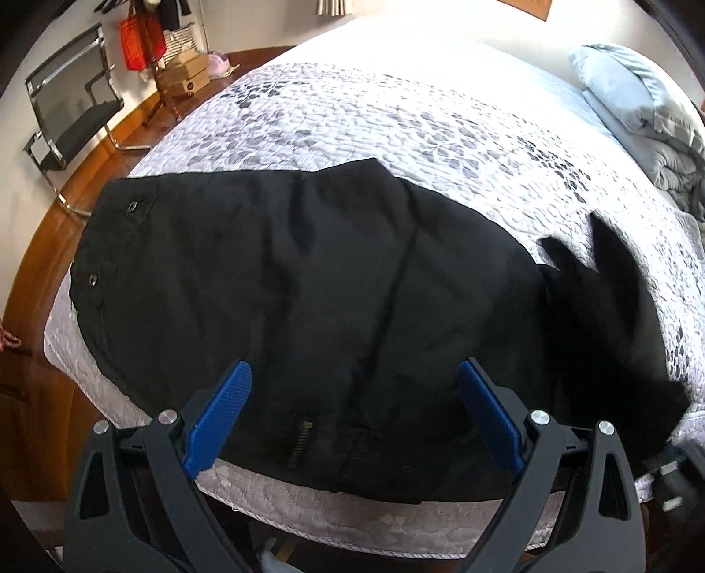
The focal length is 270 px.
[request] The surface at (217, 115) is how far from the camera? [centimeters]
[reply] 35.5 centimetres
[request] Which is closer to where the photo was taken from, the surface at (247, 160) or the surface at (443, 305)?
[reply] the surface at (443, 305)
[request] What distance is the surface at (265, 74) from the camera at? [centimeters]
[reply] 45.1 centimetres
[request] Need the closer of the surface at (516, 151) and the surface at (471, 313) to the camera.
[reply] the surface at (471, 313)
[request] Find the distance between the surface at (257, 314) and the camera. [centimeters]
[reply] 16.5 centimetres
